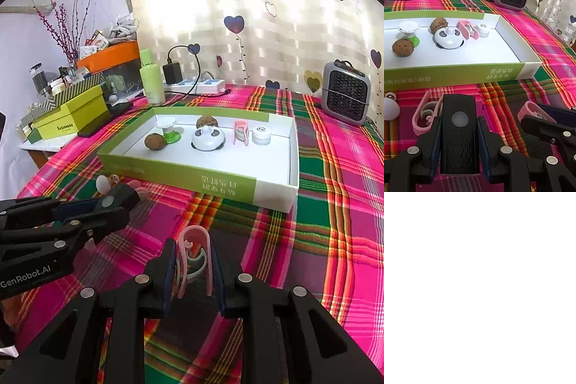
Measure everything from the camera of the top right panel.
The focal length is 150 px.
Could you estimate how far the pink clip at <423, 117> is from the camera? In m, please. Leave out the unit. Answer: 0.137
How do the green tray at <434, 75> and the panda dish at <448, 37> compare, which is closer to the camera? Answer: green tray
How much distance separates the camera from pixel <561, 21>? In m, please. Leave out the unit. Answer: 0.787
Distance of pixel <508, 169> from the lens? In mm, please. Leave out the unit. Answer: 71
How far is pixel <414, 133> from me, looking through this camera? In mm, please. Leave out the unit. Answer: 133
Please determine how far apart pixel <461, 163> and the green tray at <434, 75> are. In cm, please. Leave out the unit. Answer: 9.9
